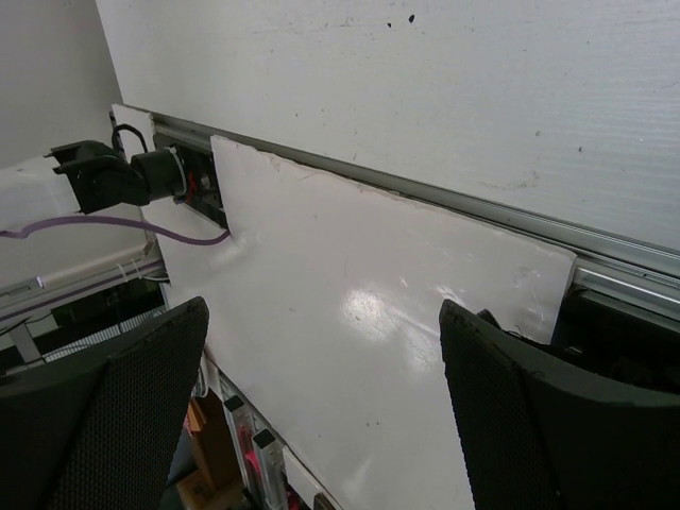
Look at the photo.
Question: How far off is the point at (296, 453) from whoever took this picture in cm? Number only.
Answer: 66.0

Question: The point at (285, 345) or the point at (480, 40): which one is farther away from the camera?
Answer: point at (285, 345)

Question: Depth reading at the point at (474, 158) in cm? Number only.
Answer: 23.4

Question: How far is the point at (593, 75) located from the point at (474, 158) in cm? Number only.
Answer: 7.0

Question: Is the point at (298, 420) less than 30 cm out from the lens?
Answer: No

